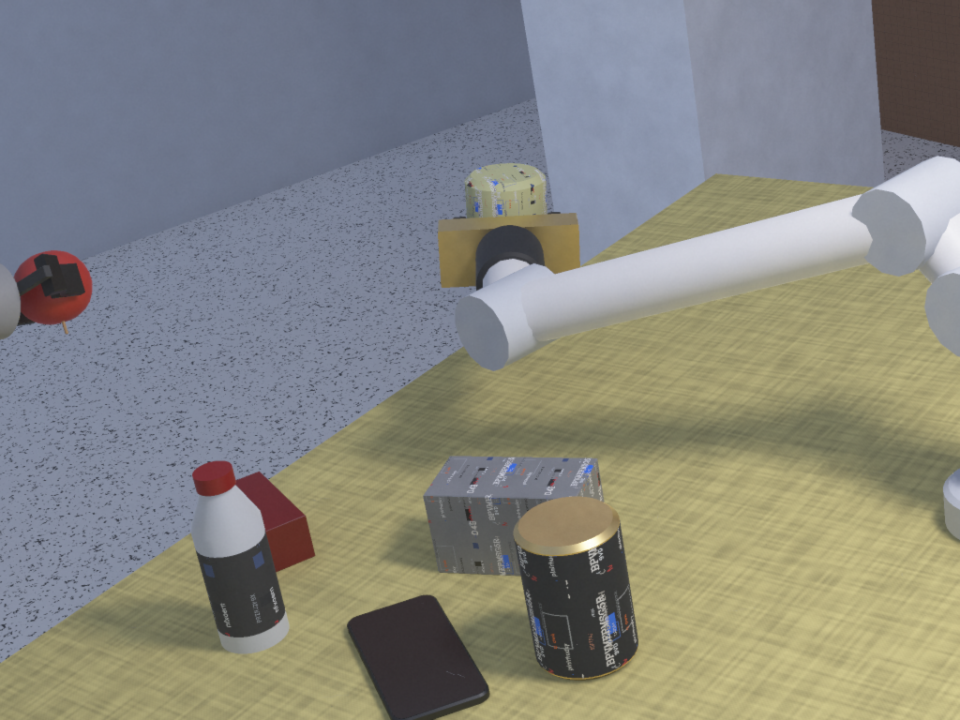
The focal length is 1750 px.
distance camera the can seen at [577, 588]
1.18 metres.

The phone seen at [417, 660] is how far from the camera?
1.26 metres.

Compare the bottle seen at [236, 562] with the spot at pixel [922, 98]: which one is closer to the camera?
The bottle seen at [236, 562].

